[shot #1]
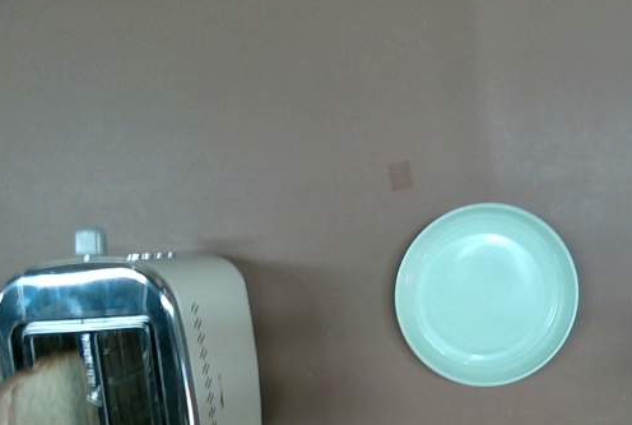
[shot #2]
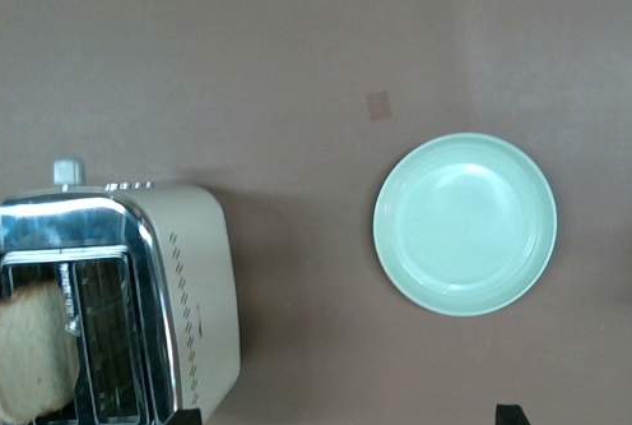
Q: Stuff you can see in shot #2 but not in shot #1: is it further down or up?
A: down
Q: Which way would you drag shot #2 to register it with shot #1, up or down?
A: down
